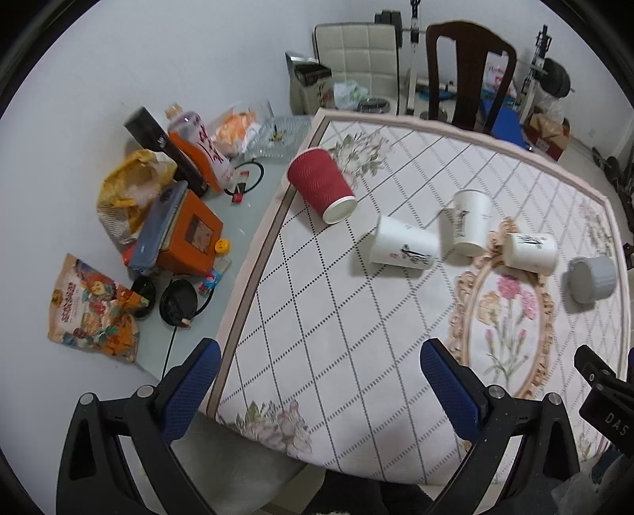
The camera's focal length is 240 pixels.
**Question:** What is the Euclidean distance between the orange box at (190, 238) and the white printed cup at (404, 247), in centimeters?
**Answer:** It comes to 33.4 cm.

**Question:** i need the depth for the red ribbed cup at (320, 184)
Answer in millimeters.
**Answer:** It's about 365 mm away.

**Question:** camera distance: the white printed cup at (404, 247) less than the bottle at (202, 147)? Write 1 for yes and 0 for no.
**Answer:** 1

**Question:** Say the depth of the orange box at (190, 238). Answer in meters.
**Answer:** The depth is 0.366 m.

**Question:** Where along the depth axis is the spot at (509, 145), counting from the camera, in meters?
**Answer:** That's 0.403 m.

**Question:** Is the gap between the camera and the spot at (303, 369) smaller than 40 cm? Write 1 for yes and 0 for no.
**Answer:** 1

